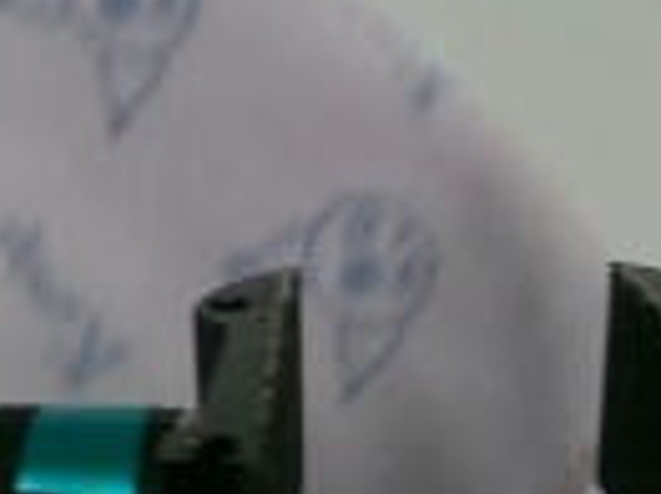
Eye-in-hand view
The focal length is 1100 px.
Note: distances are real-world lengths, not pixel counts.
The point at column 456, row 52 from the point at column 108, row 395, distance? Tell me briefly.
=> ~3.0 in
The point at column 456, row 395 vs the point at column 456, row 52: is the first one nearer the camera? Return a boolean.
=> True
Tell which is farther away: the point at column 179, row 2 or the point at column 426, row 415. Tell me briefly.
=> I think the point at column 179, row 2.
